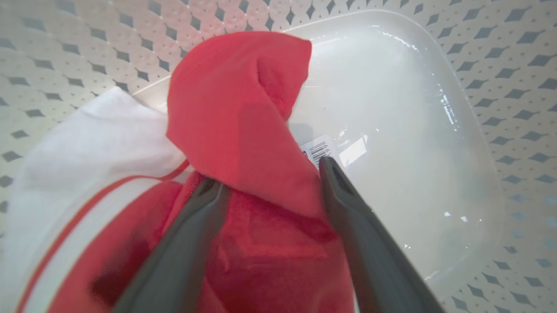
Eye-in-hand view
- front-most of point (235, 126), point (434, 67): Point (235, 126).
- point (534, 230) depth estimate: 11.7 cm.
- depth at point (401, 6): 12.3 cm.
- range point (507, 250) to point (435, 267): 4.0 cm.
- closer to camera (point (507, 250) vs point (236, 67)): Point (236, 67).
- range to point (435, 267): 14.1 cm.
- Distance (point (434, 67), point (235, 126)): 12.6 cm.
